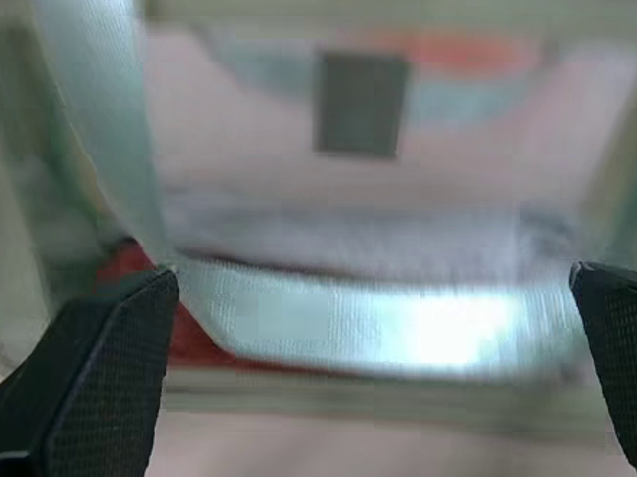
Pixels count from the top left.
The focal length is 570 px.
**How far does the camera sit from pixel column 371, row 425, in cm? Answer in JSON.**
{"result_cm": 16.5}

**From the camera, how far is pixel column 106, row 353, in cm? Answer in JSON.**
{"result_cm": 7.0}

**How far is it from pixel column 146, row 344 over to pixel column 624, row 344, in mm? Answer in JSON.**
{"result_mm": 70}

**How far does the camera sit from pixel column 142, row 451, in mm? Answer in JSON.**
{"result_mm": 82}

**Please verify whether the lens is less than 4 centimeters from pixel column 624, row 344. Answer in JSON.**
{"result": false}

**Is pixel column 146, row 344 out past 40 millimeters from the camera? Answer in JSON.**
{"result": true}

